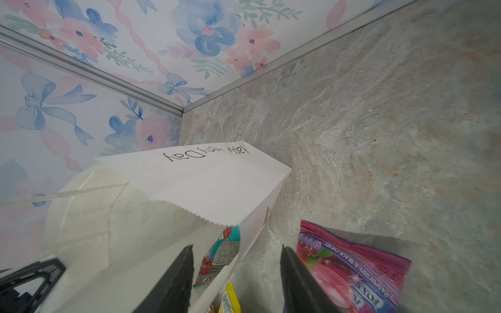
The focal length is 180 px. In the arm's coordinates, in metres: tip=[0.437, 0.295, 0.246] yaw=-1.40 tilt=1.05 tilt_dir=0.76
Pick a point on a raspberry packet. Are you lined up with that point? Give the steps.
Raspberry packet: pixel (359, 274)
Where the gripper would land, going straight down: (240, 256)
Error right in the picture: about 0.010 m
Error up in the picture: about -0.035 m
Picture right, in the arm's axes = (cos(yaw), sin(yaw)) = (cos(-1.40), sin(-1.40)) = (0.170, -0.985)
Picture up, in the arm's axes = (-sin(yaw), cos(yaw)) = (0.985, 0.170)
Move = error right * picture right + error up * picture up = 0.010 * (0.170, -0.985) + (-0.035) * (0.985, 0.170) = (-0.033, -0.016) m
Goal = tip + move = (0.437, 0.295) + (-0.033, -0.016) = (0.404, 0.279) m
Distance to move = sqrt((-0.033)^2 + (-0.016)^2) = 0.037 m
Lined up (within 0.02 m)? 0.037 >= 0.02, so no
